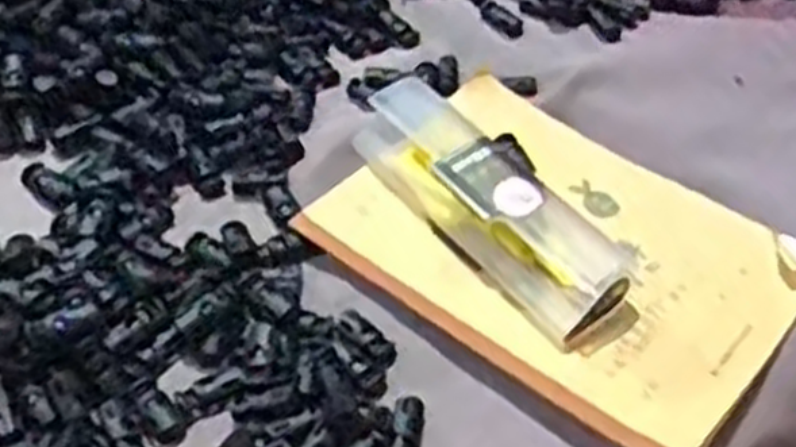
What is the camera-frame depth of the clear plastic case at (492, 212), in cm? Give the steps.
Edges: (374, 92), (609, 315)
True size across the view ~ 15.1 cm
Apparent size = sqrt((609 - 374)**2 + (315 - 92)**2) = 324 px
Focal length ~ 1080 px
Distance = focal length * true size / apparent size = 1080 * 15.1 / 324 = 50.3 cm
